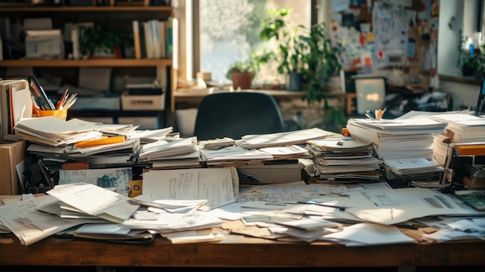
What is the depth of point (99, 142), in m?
2.113
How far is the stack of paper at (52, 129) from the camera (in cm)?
210.7
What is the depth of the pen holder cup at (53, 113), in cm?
237.7
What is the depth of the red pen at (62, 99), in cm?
244.7
